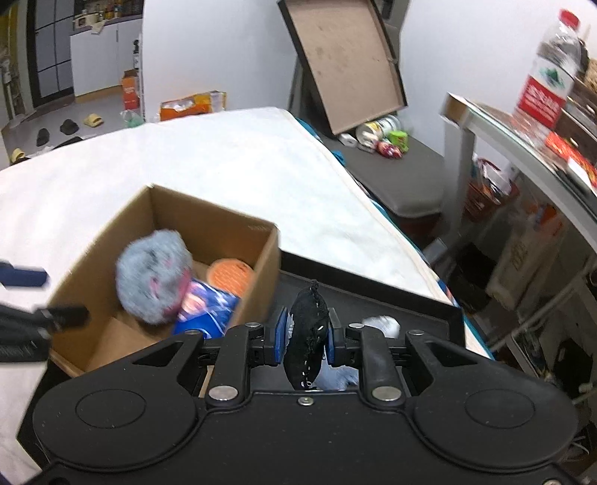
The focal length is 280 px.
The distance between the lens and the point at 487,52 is 52.9 centimetres.
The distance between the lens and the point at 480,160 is 60.5 centimetres.
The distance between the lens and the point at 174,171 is 45.3 centimetres.
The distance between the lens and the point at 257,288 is 22.1 centimetres.
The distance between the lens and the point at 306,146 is 56.2 centimetres.
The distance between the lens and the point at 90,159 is 44.6 centimetres.
